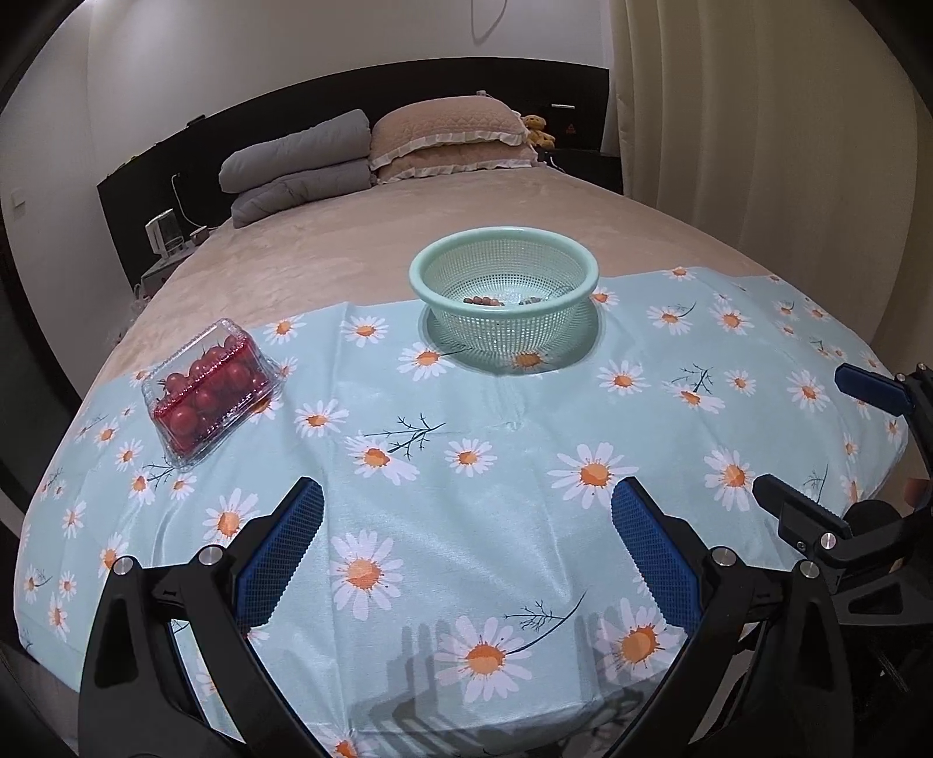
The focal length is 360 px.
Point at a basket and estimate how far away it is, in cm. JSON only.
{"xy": [536, 272], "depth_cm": 46.6}
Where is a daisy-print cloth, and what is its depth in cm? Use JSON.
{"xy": [467, 603], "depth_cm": 19.8}
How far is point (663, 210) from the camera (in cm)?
133.4
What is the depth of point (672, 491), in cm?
23.8
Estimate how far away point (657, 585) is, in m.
0.073
